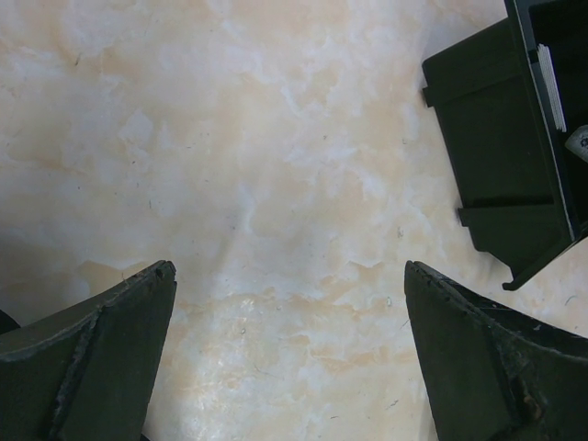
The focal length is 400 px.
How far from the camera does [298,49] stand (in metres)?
0.239

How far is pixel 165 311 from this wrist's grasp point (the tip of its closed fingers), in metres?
0.046

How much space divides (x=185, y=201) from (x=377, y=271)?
0.131 metres

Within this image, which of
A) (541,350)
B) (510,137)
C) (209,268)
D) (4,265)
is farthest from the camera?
(510,137)

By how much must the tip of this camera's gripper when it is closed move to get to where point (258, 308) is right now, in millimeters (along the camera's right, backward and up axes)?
(-18, -73, -30)

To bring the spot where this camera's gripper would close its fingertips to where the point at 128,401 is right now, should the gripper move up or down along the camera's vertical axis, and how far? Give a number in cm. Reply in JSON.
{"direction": "down", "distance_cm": 3.0}

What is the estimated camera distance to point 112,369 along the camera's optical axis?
3.81 inches

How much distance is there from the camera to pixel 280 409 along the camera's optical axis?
0.227 m

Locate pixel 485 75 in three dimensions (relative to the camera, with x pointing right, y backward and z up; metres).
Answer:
(0.116, -0.239, 0.087)

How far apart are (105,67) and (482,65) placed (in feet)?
0.696

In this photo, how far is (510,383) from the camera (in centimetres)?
7.8

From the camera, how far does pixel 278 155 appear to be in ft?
0.757

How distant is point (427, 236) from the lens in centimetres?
28.2

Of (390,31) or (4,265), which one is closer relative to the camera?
(4,265)

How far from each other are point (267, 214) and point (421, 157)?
0.125 m

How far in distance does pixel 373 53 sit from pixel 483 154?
0.099 metres

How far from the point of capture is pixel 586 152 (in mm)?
204

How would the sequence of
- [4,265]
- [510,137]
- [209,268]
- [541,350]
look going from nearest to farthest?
[541,350], [4,265], [209,268], [510,137]

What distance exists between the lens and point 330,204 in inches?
9.67

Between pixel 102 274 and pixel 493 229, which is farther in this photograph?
pixel 493 229

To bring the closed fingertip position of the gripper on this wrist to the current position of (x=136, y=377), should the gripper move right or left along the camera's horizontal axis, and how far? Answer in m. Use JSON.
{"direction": "left", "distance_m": 0.043}

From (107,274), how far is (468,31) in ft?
1.004

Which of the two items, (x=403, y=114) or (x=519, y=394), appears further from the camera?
(x=403, y=114)

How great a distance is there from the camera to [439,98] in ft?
0.896

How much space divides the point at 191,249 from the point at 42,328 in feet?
0.403

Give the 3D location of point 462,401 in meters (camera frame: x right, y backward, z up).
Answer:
(0.043, -0.100, -0.046)

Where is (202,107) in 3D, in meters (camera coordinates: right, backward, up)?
(-0.049, -0.211, 0.060)
